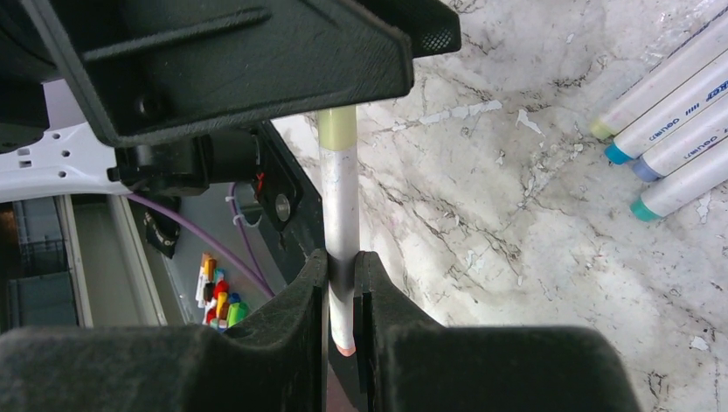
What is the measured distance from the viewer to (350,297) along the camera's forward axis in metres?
0.14

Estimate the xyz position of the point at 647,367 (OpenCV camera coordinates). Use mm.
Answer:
(137, 78, 180)

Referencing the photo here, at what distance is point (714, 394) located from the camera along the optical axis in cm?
16.2

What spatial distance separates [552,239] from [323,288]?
15.7cm

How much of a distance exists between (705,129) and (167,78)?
19.2 cm

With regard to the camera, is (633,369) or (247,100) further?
(633,369)

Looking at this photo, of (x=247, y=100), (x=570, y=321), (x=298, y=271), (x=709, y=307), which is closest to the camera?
(x=247, y=100)

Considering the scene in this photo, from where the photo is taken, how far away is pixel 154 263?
7.351 feet

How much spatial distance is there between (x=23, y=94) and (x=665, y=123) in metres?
0.30

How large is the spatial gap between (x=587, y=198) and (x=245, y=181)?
14.39 inches

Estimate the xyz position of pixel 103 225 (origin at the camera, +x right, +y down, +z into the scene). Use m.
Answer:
(-1.651, 0.122, 2.380)

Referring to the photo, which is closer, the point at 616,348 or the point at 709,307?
the point at 709,307

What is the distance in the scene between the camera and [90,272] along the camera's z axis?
84.10 inches

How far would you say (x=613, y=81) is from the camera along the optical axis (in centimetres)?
17.8

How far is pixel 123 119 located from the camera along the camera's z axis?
0.10m

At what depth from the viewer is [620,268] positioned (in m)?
0.18

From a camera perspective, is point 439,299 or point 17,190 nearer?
point 439,299

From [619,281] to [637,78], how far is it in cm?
9.6

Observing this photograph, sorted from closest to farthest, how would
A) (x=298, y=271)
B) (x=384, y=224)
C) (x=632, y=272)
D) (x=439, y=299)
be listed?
(x=632, y=272)
(x=439, y=299)
(x=384, y=224)
(x=298, y=271)

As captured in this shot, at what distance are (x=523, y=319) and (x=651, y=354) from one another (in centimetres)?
6.3

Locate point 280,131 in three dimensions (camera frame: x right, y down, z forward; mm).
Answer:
(-92, -81, 416)

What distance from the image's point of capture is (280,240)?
43.7 centimetres

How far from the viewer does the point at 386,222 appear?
30.6 centimetres
